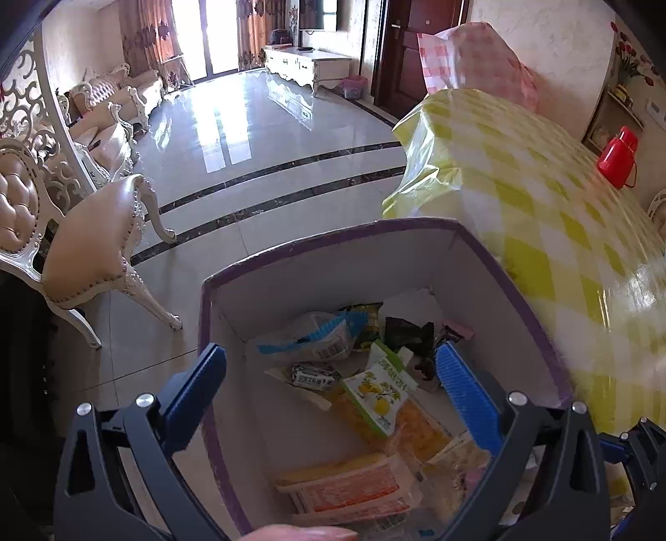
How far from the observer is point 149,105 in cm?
213.8

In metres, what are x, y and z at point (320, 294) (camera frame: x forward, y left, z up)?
(0.255, 0.012, -0.020)

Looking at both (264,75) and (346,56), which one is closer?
(346,56)

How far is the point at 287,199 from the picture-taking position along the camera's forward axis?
1.425 meters

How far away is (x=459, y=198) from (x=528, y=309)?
0.444 ft

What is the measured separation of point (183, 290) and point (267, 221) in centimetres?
57.0

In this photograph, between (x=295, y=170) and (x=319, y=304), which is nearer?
(x=319, y=304)

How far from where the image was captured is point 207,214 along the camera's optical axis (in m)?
1.350

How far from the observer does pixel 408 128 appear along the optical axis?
42.7 centimetres

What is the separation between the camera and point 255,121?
2061mm

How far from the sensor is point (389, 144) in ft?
6.167

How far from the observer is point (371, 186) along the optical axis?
1.532 meters

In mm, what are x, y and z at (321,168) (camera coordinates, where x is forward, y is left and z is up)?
(1618, 76, 707)

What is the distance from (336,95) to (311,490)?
332.2 cm

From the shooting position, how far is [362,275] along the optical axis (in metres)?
0.259

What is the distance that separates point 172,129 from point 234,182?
1623mm

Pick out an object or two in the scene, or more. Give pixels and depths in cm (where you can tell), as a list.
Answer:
- orange-striped packet (354, 495)
- green lemon packet (381, 395): 18.0 cm
- purple-rimmed box (374, 232): 22.7 cm

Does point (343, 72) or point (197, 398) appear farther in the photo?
point (343, 72)
